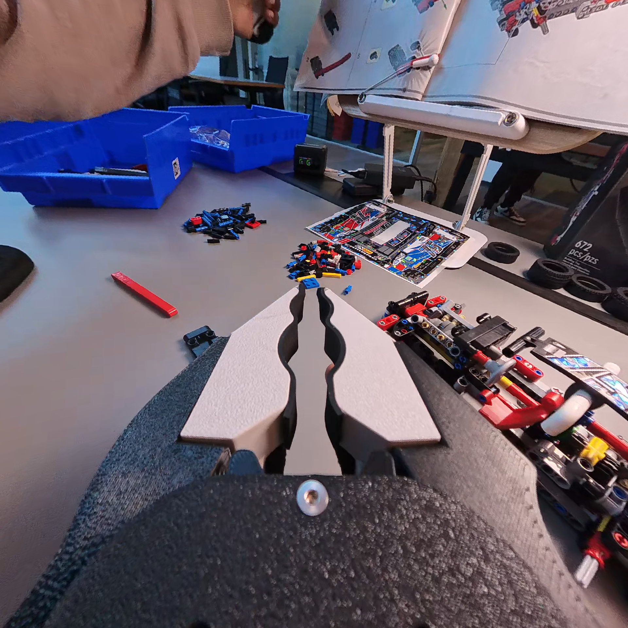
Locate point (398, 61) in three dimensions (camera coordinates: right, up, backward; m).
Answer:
(0.102, 0.306, -0.319)

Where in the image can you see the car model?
(503, 384)

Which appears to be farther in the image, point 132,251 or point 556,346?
point 132,251

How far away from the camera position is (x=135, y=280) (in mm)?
292

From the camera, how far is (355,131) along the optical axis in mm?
4578

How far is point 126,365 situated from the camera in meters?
0.211

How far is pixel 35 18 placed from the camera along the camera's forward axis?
0.814ft

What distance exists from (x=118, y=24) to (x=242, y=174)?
32.9 cm

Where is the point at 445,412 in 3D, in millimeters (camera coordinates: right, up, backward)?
(35, -26, -70)

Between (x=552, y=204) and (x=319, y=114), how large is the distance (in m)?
3.982

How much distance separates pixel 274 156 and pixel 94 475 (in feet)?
2.382

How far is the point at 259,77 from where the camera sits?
4.517m

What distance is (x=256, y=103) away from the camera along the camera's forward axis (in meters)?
3.069

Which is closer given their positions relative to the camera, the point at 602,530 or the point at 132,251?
the point at 602,530

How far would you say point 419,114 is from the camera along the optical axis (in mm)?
316

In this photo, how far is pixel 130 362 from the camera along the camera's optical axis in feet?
0.699

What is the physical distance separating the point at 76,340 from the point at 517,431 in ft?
1.142

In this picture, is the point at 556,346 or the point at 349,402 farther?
the point at 556,346
